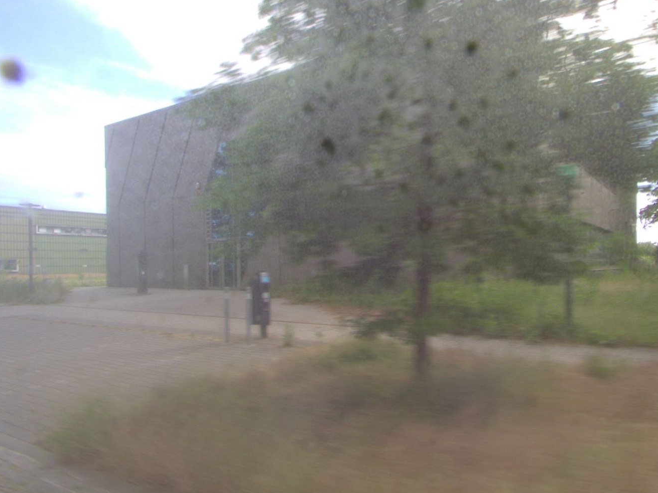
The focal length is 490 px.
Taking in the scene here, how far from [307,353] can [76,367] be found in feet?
12.5

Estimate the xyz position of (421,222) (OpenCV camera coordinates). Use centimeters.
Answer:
(83, -20, 434)

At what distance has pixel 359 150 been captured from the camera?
5.52 meters

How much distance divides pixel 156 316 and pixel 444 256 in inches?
513

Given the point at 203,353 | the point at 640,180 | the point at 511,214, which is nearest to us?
the point at 640,180

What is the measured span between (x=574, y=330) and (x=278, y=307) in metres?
10.1

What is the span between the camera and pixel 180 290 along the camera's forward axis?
2700 cm

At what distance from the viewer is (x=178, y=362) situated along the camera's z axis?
847 cm

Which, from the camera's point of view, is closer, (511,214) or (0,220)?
(511,214)

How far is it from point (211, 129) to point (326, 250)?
1.78m

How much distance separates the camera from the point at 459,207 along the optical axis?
404cm

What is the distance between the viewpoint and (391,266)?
15.2 ft

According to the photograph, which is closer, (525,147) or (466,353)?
(525,147)

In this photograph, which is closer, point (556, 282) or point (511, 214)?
point (556, 282)

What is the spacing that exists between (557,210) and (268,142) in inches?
115

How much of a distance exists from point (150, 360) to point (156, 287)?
21.9 metres

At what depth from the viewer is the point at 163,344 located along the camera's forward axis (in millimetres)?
10464

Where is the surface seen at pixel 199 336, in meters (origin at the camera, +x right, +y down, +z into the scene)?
(-2.82, 1.91, 11.16)

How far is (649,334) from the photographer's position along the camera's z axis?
26.4 ft

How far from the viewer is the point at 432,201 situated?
3.78m

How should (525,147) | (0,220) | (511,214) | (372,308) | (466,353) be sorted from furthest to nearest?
(0,220), (372,308), (466,353), (511,214), (525,147)

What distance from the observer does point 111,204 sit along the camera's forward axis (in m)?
33.3

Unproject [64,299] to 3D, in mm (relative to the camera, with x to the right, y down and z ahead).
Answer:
(-11654, 2305, 23342)
